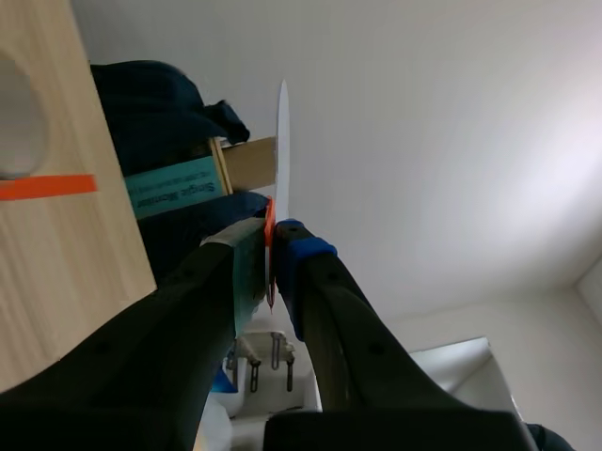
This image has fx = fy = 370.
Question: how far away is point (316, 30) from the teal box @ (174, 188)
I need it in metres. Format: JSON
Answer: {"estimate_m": 0.531}

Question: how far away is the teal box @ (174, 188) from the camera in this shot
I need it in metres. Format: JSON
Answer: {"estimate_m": 0.558}

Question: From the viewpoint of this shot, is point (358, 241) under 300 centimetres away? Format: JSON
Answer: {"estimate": true}

